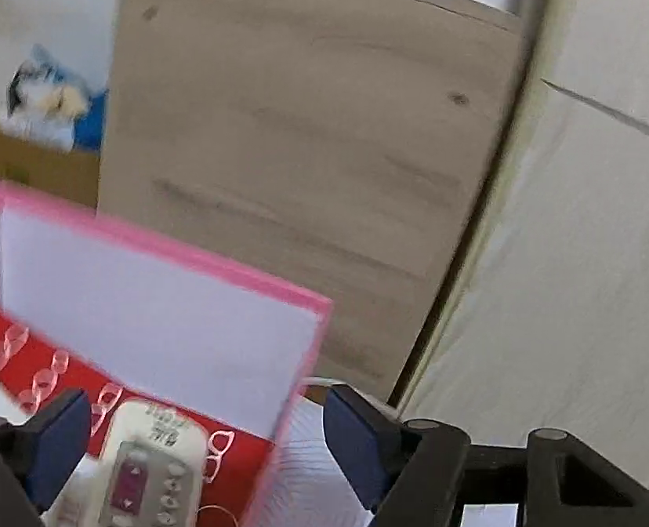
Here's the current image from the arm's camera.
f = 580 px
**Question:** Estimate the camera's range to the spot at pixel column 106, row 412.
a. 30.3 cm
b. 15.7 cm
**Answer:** a

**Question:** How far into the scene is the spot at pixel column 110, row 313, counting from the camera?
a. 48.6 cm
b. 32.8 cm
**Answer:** b

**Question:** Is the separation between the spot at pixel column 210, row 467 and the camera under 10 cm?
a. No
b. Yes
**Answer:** a

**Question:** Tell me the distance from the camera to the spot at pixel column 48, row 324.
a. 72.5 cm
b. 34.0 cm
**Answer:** b

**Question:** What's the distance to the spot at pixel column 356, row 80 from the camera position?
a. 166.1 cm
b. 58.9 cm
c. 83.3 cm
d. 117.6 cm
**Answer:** b

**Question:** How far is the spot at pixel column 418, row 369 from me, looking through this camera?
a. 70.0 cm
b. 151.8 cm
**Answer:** a

